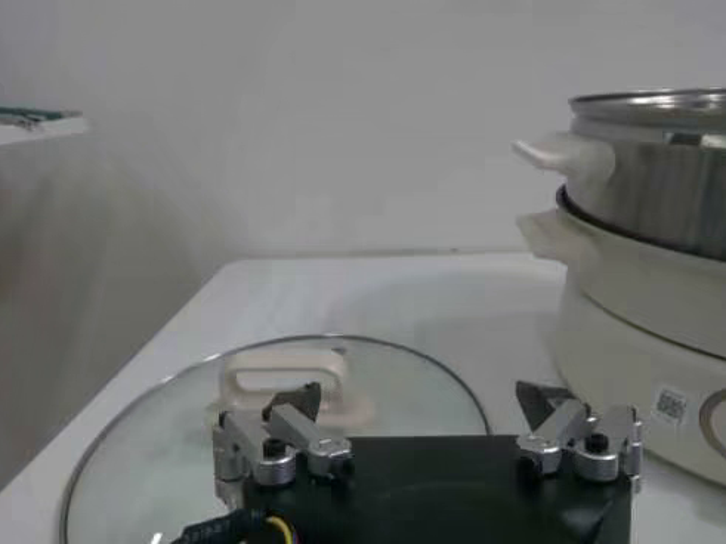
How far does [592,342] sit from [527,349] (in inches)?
5.09

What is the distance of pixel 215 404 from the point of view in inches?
14.96

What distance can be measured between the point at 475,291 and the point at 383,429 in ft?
0.87

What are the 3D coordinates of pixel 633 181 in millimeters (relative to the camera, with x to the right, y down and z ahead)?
(154, -52, 265)

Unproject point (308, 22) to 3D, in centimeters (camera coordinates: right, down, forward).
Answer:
(-6.6, -30.5, 60.2)

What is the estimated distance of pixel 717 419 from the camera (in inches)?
10.12

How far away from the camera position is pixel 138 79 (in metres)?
0.65

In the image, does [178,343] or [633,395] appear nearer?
[633,395]

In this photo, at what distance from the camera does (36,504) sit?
0.32 m

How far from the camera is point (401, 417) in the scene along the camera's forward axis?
36.9cm

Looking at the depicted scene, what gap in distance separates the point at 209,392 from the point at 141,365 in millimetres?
96

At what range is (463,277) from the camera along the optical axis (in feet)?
2.02

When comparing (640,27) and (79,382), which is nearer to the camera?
(640,27)

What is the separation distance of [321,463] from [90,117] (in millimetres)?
681

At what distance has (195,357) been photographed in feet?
1.57

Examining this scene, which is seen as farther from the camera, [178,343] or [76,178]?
[76,178]

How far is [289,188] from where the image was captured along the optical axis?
68.4cm

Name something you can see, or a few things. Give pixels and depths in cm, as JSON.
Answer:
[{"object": "cream handle", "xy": [283, 374], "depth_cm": 33.6}]
